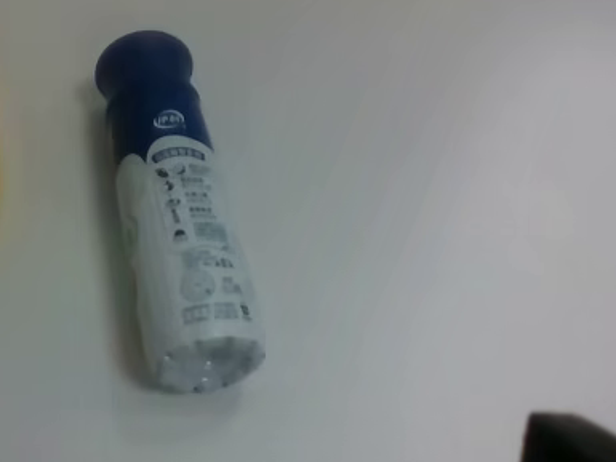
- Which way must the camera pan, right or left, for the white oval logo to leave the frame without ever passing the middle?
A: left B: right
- B
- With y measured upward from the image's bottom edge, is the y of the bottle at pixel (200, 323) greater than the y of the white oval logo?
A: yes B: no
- B
